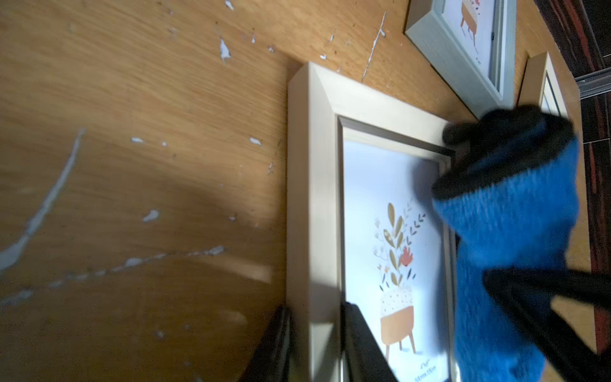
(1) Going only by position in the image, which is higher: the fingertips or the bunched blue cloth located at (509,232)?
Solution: The bunched blue cloth located at (509,232)
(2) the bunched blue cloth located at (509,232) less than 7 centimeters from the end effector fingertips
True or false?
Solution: False
